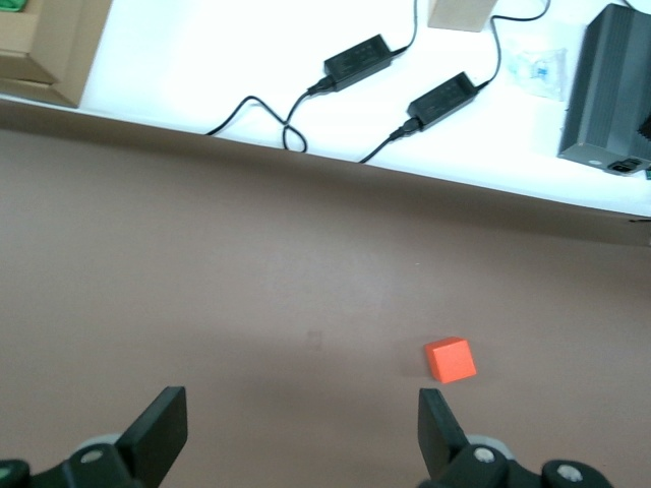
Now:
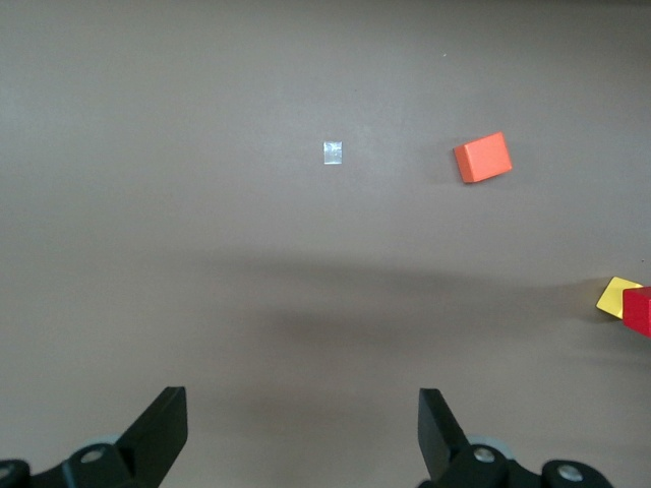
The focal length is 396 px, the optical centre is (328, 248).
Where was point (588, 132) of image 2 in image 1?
[542, 340]
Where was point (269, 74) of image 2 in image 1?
[264, 265]
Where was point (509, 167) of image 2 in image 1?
[473, 372]
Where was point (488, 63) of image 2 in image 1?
[455, 274]
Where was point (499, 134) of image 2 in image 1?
[465, 342]
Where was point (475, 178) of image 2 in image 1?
[443, 377]
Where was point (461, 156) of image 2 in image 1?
[430, 354]
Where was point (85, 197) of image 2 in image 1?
[73, 359]
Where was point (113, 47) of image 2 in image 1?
[130, 228]
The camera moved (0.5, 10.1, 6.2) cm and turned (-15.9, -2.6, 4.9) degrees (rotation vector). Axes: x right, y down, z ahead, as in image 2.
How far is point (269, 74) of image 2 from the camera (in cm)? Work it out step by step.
Match in image 1: (264, 265)
Lens distortion: small
Without the rotation = (264, 265) rotated by (15.9, 2.6, -4.9) degrees = (278, 159)
Shift in y = 159 - 74 = 85 px
Pixels from centre = 159 - 248 = -89 px
Depth = (focal length · move down - pixels from centre · move ahead) / shift = (396 · 10.1 - (-89) · 6.2) / 85 = (3999.6 - (-551.8)) / 85 = 4551.4 / 85 = 53.5 cm
